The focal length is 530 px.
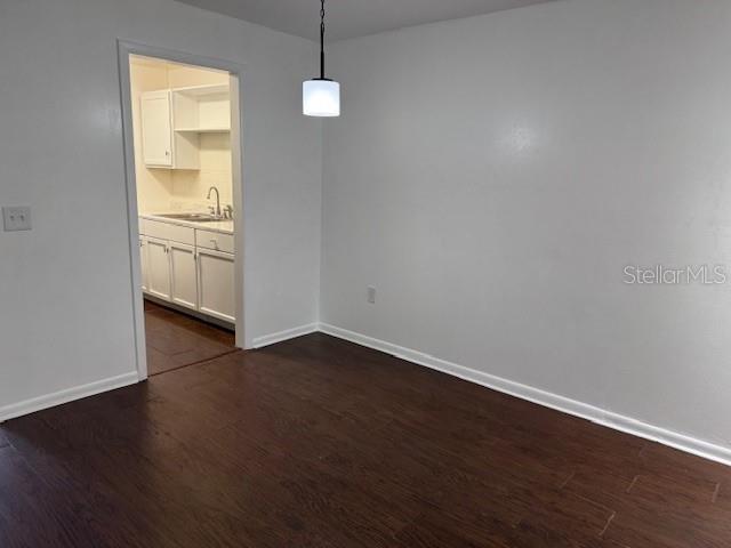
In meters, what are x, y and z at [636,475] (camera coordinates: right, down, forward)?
(1.33, 0.99, 2.58)

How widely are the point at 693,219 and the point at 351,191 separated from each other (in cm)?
241

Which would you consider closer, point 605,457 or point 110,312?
point 605,457

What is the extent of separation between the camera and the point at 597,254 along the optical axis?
9.89 feet

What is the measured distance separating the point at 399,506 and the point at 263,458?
0.76 metres

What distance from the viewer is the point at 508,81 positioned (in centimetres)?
325

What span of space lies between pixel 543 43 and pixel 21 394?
142 inches

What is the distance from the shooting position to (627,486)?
249 cm

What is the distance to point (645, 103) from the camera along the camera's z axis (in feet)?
9.02

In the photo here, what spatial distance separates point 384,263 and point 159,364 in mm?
1822

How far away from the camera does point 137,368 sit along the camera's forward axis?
3.50 meters

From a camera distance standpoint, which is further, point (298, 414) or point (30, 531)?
point (298, 414)

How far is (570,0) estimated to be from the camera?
2916 mm

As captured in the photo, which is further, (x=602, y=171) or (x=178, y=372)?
(x=178, y=372)

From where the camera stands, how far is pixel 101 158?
3123 millimetres

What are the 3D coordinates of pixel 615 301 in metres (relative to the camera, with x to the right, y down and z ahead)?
(1.41, 0.16, 2.99)

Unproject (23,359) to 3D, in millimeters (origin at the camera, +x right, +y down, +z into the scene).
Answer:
(-1920, 478, 2965)

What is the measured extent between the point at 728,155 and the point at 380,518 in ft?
7.69

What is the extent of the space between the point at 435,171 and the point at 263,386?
1.88 metres

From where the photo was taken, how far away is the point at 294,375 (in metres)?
3.71

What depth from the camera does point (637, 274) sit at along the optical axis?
2.89 m

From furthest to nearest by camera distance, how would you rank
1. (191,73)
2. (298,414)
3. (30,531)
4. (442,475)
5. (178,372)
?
1. (191,73)
2. (178,372)
3. (298,414)
4. (442,475)
5. (30,531)

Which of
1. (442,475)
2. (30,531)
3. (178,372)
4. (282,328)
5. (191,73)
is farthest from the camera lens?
(191,73)
